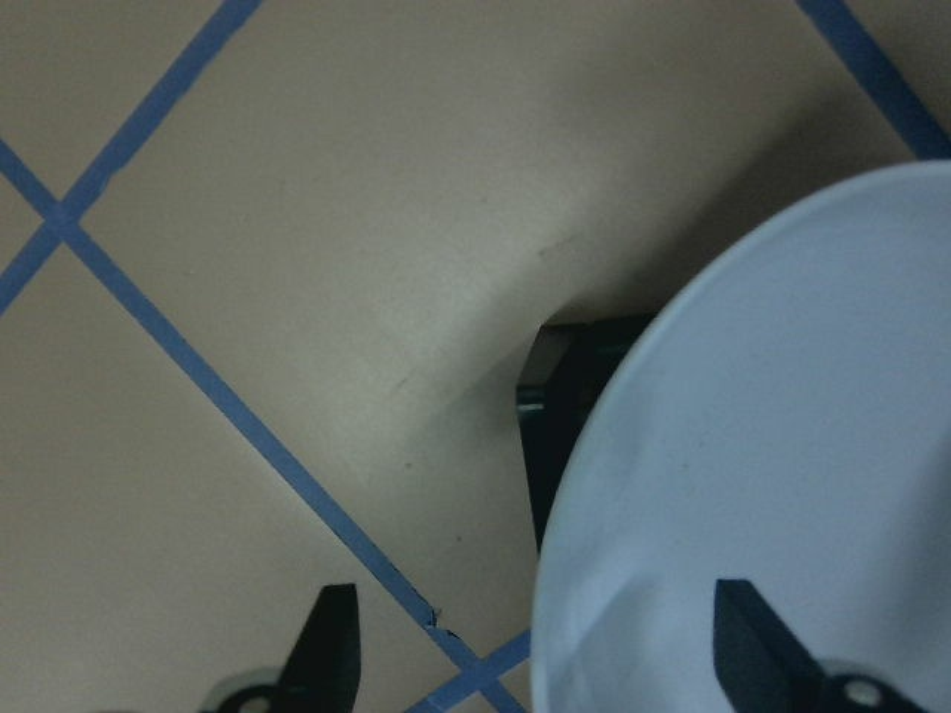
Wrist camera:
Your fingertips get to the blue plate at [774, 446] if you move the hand 0.067 meters to the right, 0.031 meters up and 0.030 meters forward.
